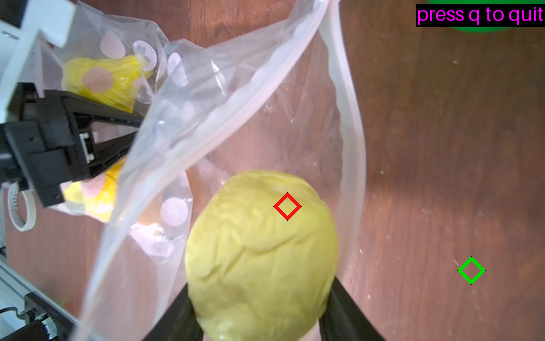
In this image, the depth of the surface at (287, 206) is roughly 7.1 cm.
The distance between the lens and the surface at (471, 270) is 13.3 cm.
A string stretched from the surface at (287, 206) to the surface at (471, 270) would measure 15.9 cm.
